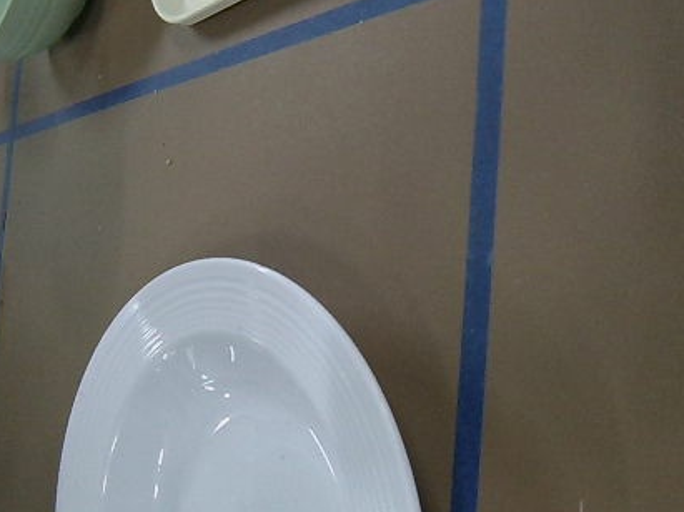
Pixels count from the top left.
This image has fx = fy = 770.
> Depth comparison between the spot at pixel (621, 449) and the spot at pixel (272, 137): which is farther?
the spot at pixel (272, 137)
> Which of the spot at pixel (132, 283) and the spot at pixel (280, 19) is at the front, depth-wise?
the spot at pixel (280, 19)
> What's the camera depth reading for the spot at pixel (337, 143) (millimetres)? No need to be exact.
312 mm
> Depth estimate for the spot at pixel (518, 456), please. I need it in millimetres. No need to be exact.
239 mm
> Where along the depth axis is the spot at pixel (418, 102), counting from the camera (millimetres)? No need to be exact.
286 mm
